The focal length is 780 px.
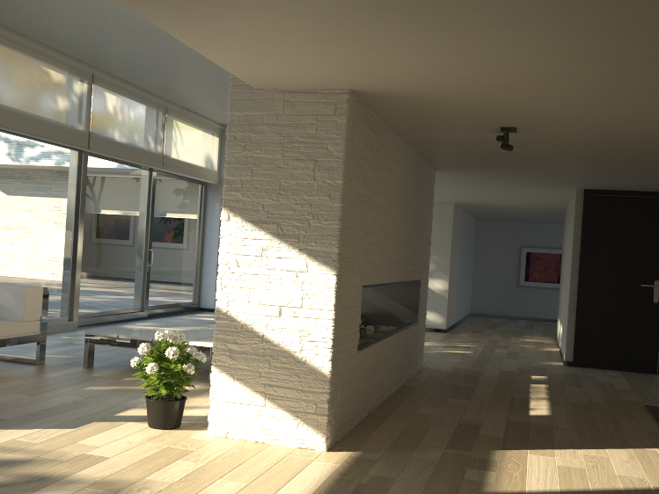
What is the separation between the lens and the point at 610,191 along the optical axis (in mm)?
8576

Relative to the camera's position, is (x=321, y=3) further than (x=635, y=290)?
No

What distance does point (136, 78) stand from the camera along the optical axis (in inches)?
372

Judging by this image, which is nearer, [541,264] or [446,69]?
[446,69]

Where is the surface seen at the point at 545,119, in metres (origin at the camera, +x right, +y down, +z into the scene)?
(1.30, -0.76, 4.76)

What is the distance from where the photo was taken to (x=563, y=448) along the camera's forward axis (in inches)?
183

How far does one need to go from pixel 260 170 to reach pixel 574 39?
6.09ft

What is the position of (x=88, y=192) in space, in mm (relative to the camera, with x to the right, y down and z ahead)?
(-2895, -650, 9279)

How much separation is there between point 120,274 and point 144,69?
8.98ft

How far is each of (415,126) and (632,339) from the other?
15.1 feet

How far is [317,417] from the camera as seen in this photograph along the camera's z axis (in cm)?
419

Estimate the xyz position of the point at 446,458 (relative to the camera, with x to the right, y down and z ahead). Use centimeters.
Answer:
(63, 114, 423)

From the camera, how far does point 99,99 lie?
9122mm

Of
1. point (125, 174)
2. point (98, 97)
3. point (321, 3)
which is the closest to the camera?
point (321, 3)

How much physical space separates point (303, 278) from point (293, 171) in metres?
0.58

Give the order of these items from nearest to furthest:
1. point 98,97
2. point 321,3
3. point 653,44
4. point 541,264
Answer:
point 321,3
point 653,44
point 98,97
point 541,264

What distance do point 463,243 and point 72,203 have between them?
7083 millimetres

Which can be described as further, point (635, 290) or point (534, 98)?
point (635, 290)

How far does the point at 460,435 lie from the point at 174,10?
3.10m

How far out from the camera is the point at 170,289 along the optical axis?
1174cm

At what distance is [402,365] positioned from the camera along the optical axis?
6.52 m

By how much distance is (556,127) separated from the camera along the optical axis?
16.4ft

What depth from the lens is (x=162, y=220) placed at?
11365 millimetres
